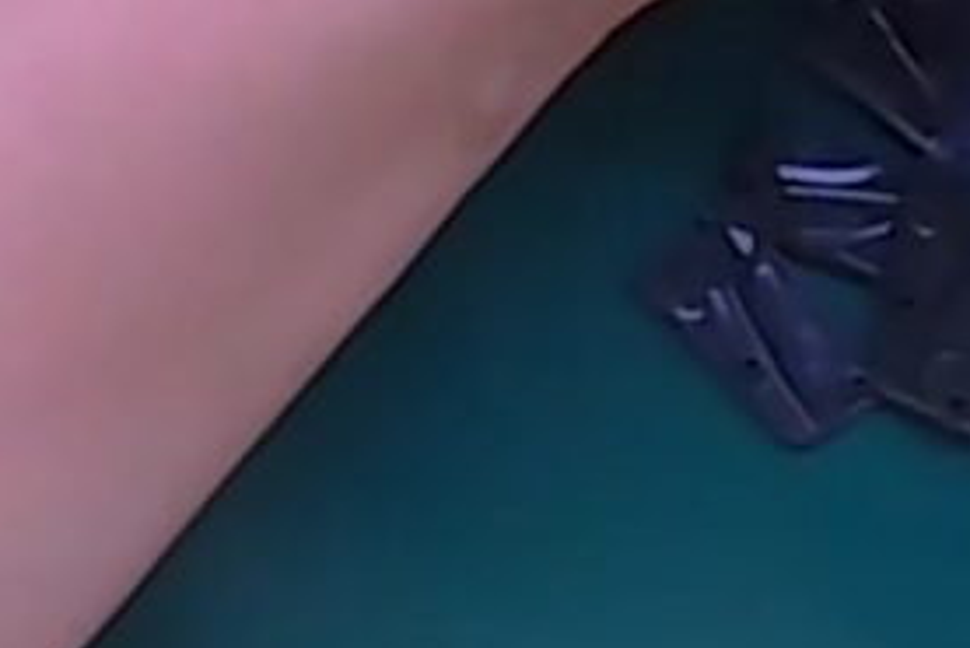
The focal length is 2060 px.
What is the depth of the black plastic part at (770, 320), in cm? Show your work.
Edges: (677, 237), (849, 425)
Actual size ≈ 3.4 cm
Size in the image = √((849 - 677)² + (425 - 237)²) = 255 px
Depth = focal length × actual size / size in the image = 2060 × 3.4 / 255 = 27.5 cm
